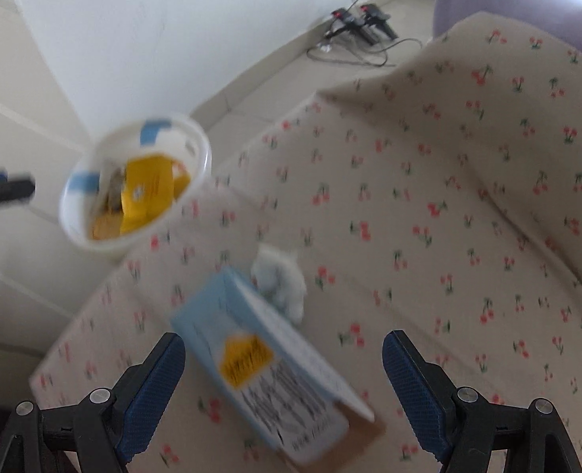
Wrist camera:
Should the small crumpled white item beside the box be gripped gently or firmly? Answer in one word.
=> Gently
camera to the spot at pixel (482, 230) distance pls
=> about 6.8 inches
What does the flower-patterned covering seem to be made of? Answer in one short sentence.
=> It seems to be made of fabric.
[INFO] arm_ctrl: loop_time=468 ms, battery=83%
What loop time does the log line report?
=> 468 ms
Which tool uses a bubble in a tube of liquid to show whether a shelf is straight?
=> A spirit level
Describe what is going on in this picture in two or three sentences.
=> Two grey gripper fingers reach in from the bottom edge towards a pale blue box with an orange patch, which lies next to a small crumpled white item. Beyond them is a round white container with yellow and blue things in it, and a dark cable lies at the back.
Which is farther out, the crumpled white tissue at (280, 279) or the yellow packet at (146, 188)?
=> the yellow packet
